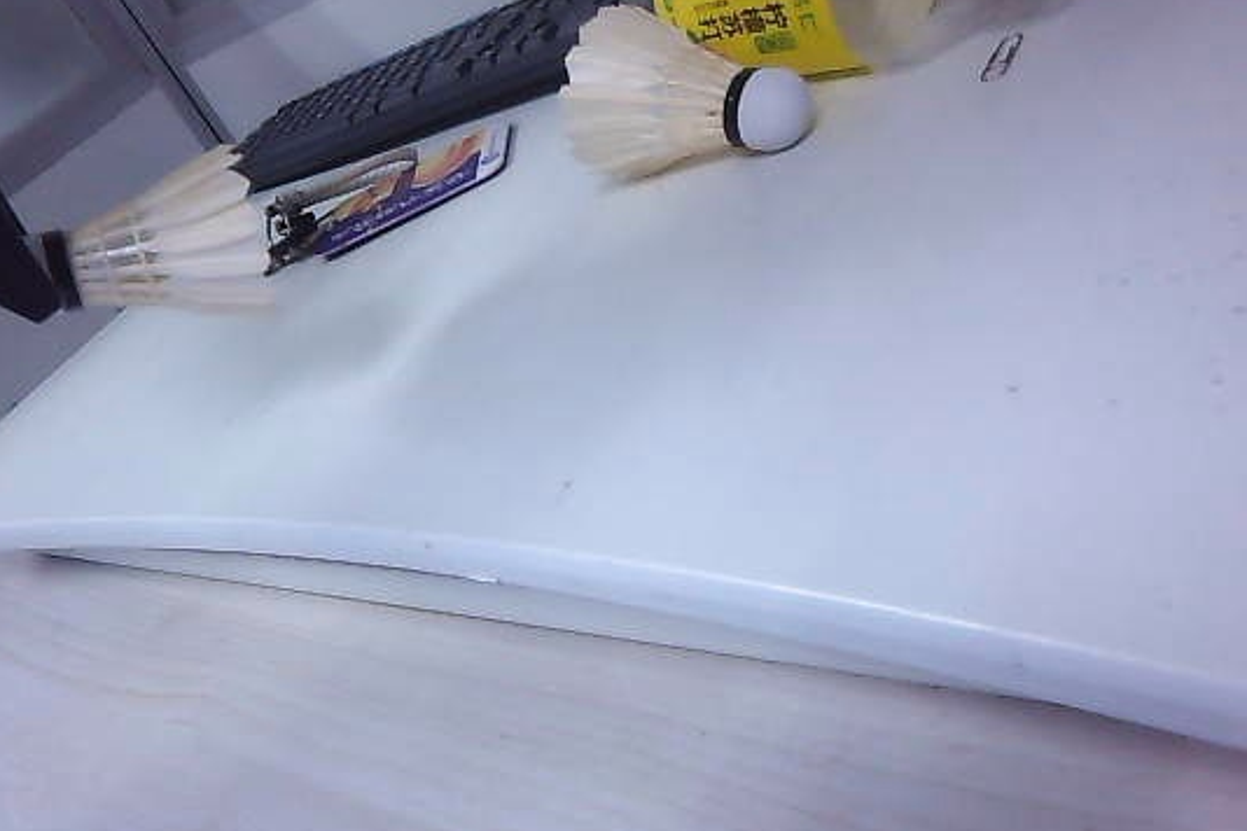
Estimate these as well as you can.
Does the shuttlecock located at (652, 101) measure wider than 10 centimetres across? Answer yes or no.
no

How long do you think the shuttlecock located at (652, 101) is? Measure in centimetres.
Maybe 8.0 centimetres.

